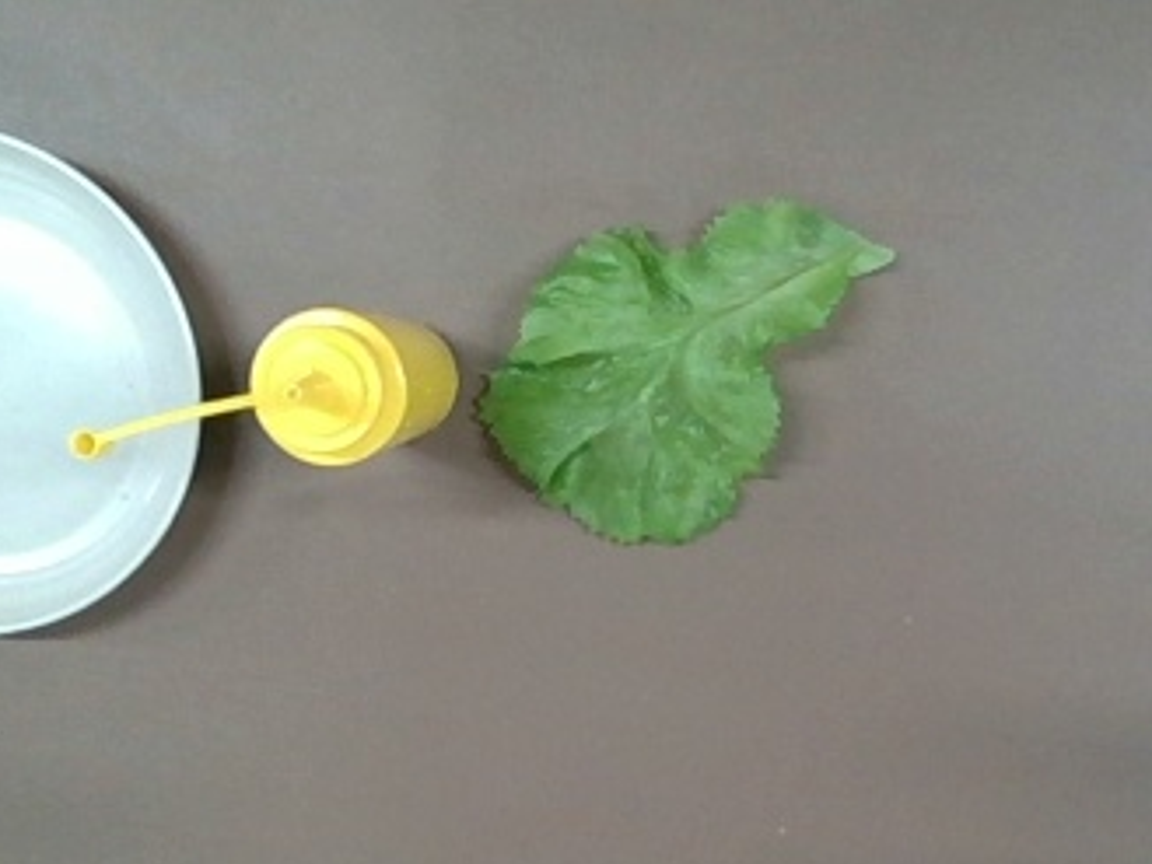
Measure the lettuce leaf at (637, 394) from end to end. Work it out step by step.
Physical span ≈ 14.1 cm
Endpoints: (567, 507), (757, 205)
Span in the image = √((757 - 567)² + (507 - 205)²) = 357 px
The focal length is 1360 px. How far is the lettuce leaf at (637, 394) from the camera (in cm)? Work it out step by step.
Distance = focal length × physical span / span in the image = 1360 × 14.1 / 357 = 53.7 cm
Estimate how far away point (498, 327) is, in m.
0.55
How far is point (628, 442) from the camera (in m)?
0.54
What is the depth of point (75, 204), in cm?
52.1
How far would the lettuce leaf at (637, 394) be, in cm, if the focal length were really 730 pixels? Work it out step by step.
Distance = focal length × physical span / span in the image = 730 × 14.1 / 357 = 28.8 cm
